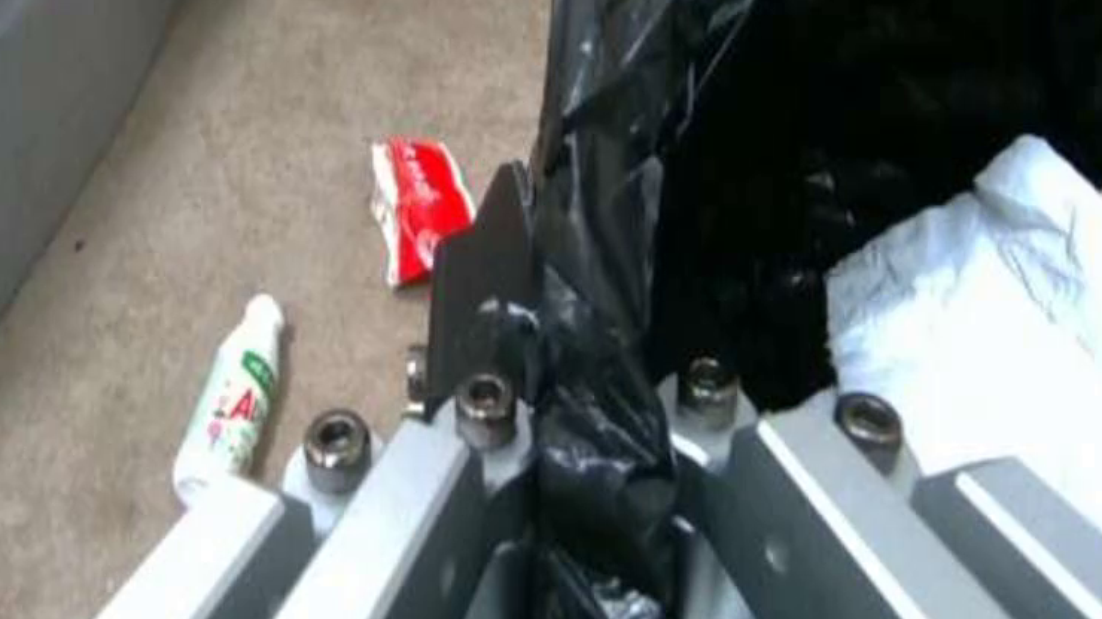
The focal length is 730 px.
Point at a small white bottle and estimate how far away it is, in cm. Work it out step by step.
Pixel: (231, 403)
Edge pixels: (203, 391), (270, 416)
Size in the image = √((270 - 203)² + (416 - 391)²) = 72 px
Real size ≈ 4.9 cm
Distance = focal length × real size / size in the image = 730 × 4.9 / 72 = 49.7 cm
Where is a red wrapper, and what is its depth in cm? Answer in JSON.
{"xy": [417, 203], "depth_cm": 63.1}
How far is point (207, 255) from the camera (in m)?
0.672
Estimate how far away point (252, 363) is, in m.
0.534
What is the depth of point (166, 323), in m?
0.626
